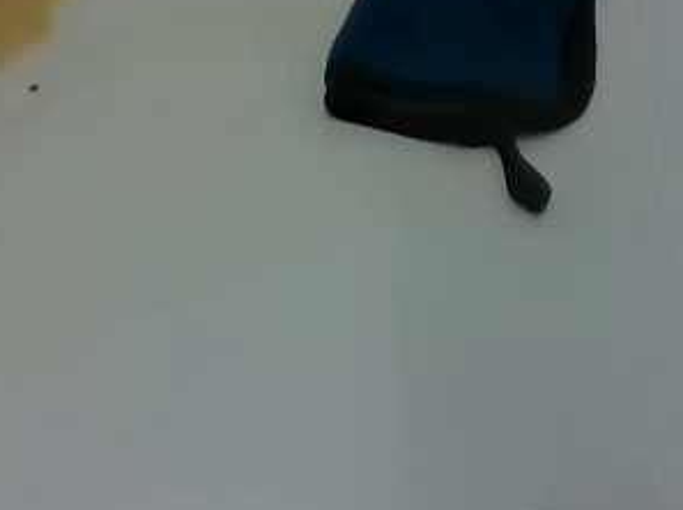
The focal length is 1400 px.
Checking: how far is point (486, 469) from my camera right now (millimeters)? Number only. 499
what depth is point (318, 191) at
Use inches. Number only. 22
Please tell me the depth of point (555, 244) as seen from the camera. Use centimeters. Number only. 55
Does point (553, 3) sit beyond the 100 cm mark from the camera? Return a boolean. false
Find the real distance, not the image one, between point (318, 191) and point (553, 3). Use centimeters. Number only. 13
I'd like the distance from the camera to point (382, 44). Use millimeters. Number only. 582
